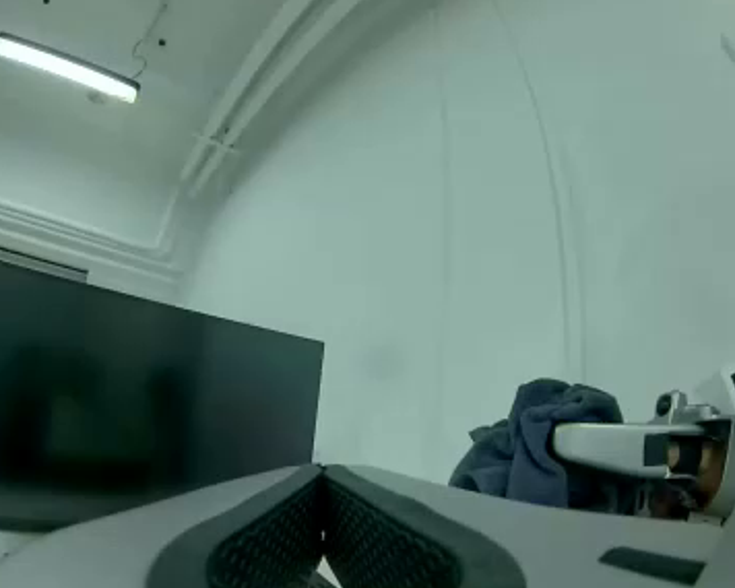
**Next, the distance between the cloth at (539, 432) and the monitor at (135, 411). (in metres)**
0.478 m

**What's the 3D distance the surface at (155, 473) to the surface at (176, 85), in metres?**
3.068 m

**Guess how far the surface at (151, 116) is from the lens. (in metres)**
2.353 m

**From the camera, how far is the cloth at (539, 432), in metres?**
0.174 m

